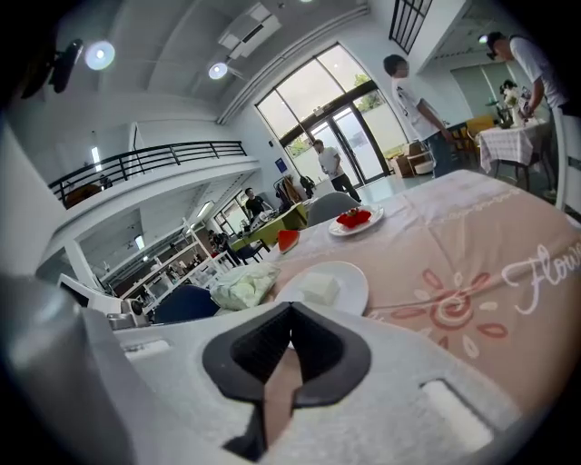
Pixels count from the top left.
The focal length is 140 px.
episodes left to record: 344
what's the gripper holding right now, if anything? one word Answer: Nothing
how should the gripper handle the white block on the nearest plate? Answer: Grip it gently by its sides and lift straight up so the plate doesn't shift.
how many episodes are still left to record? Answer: 344 episodes
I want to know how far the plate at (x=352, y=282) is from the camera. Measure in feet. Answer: 0.6 feet
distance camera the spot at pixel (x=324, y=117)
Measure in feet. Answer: 10.7 feet
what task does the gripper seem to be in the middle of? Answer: It seems to be picking up or placing items on plates on a table.
